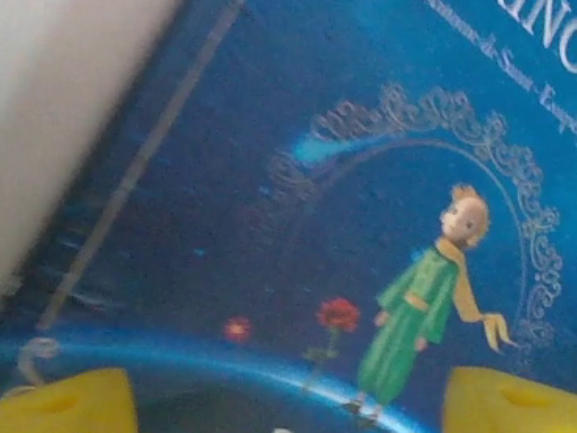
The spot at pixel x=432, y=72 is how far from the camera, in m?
The spot at pixel x=432, y=72 sits about 0.13 m away.

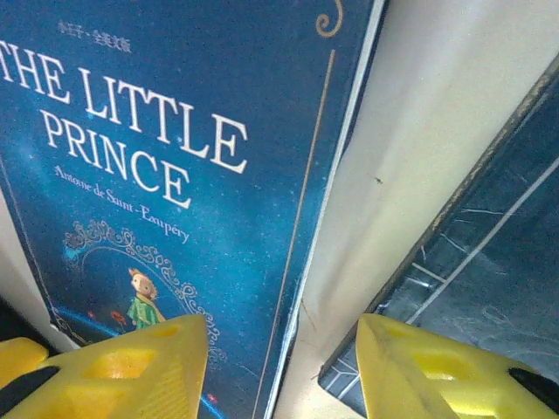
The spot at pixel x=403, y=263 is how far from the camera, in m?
The spot at pixel x=403, y=263 sits about 0.09 m away.

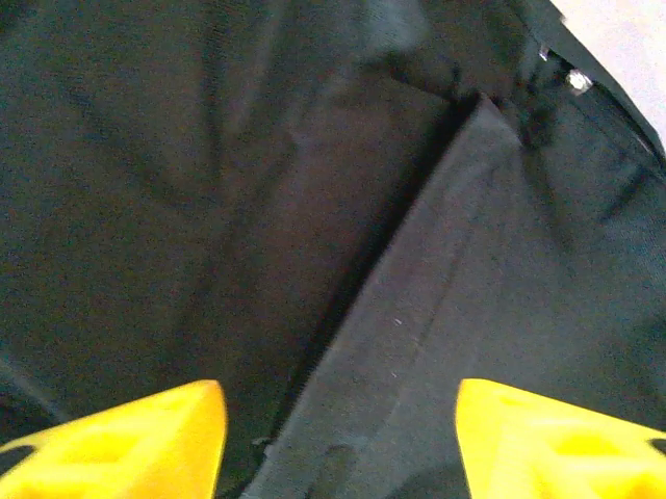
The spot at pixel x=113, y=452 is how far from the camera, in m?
The spot at pixel x=113, y=452 sits about 0.07 m away.

